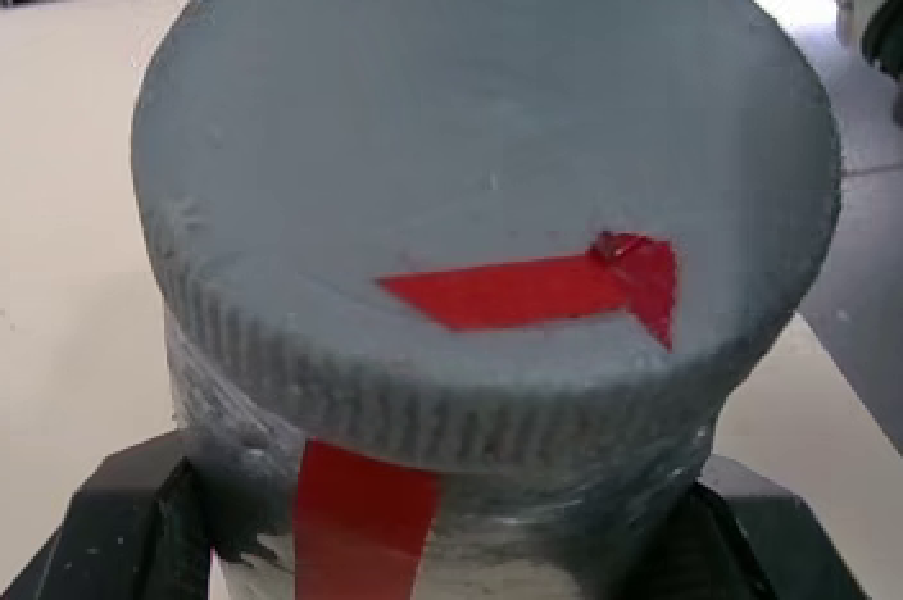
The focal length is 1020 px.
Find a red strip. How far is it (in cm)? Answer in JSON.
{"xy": [627, 273], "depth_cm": 6.0}
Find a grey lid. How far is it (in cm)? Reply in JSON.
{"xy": [445, 85], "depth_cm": 6.8}
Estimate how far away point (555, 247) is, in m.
0.061
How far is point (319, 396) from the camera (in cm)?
5.9
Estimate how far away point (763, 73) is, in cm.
6.9
